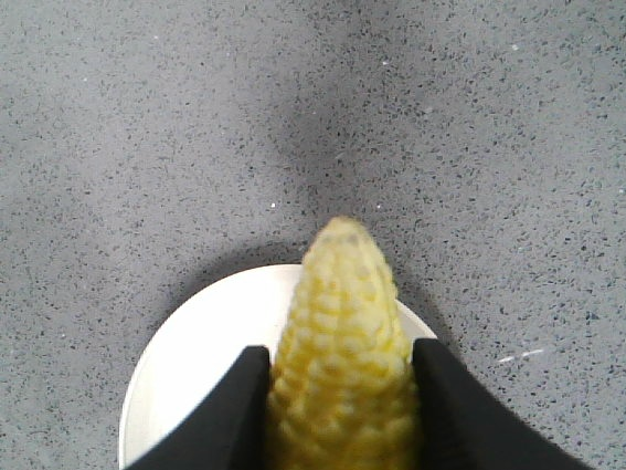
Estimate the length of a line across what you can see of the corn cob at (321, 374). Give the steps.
Real span ≈ 2.6 cm
Endpoints: (272, 374), (412, 374)
Span in the image = 412 − 272 = 140 px
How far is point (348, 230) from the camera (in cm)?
10.6
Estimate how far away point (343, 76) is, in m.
0.306
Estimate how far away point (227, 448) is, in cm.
7.5
